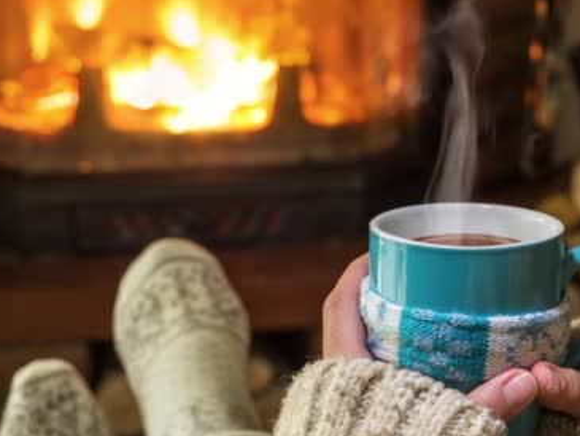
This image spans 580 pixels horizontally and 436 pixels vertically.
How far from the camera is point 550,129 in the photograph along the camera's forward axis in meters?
1.80

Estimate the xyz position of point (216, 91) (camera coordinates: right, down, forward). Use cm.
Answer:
(-10, -17, 160)

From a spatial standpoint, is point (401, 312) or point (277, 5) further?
point (277, 5)

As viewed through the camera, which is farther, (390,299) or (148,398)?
(148,398)

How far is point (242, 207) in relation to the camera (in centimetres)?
161

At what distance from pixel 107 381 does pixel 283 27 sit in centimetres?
53

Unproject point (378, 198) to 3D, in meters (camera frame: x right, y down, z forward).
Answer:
(0.12, -0.03, 1.63)

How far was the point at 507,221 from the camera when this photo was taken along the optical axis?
694mm

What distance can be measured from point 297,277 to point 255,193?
147mm

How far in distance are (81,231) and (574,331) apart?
987 millimetres

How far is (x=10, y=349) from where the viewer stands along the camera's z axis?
1.53m

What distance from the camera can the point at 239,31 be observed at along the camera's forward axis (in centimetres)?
160

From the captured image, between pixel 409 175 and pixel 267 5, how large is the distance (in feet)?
1.01

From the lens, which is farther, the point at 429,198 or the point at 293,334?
the point at 293,334

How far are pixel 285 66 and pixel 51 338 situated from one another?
472 mm

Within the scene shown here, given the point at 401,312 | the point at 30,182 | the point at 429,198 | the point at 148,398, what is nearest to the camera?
the point at 401,312

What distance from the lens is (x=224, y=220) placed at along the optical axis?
162 centimetres

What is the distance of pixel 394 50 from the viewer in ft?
5.35

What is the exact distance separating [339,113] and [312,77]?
0.06 m

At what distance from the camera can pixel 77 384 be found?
1265mm

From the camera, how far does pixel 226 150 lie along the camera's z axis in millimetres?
1601

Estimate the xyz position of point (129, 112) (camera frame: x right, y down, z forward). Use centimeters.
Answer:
(-22, -14, 158)

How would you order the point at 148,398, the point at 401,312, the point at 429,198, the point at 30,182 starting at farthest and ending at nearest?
the point at 30,182
the point at 148,398
the point at 429,198
the point at 401,312
